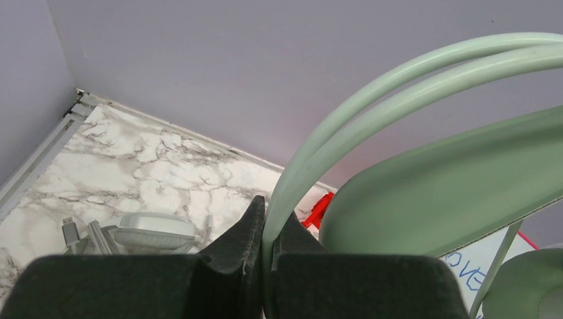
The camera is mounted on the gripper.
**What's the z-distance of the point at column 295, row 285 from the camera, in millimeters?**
Looks like 31 mm.

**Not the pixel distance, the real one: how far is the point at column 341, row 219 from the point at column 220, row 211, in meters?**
Just about 0.521 m.

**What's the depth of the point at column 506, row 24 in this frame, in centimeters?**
35.2 cm or so.

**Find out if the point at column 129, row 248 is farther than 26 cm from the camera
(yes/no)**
Yes.

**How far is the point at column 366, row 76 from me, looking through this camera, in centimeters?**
Roughly 46.4 cm.

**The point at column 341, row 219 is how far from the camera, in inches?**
That's 4.4 in.

